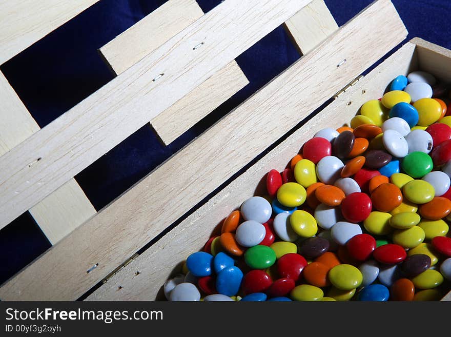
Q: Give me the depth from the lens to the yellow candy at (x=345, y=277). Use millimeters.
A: 330
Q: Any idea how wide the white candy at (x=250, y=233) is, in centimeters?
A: 1.4
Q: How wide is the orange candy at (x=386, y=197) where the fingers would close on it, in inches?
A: 0.5
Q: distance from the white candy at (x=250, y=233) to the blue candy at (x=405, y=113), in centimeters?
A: 9.8
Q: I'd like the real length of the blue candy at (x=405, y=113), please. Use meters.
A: 0.013
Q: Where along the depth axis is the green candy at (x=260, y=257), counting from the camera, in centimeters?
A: 34.2
